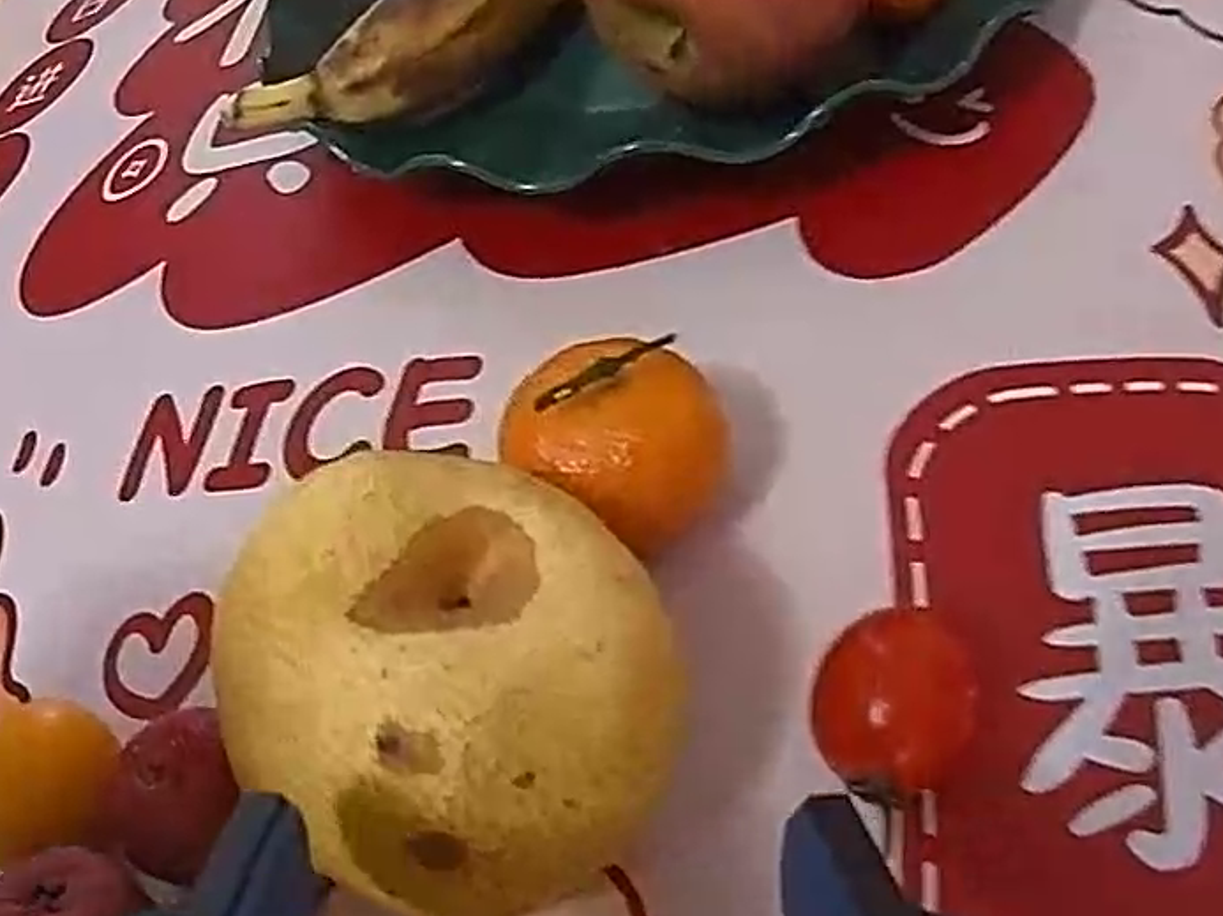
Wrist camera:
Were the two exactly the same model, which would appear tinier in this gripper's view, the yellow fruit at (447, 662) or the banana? The banana.
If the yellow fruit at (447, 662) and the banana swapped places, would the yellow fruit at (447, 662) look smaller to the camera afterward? Yes.
